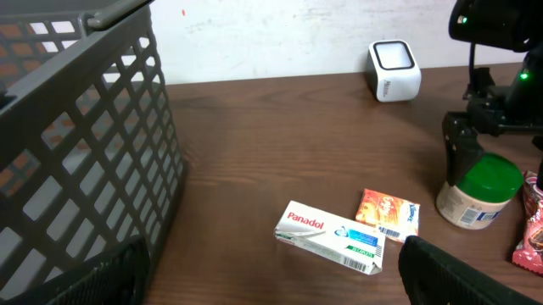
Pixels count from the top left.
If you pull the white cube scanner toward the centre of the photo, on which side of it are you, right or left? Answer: left
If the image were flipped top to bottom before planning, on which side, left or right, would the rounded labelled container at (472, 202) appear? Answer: right
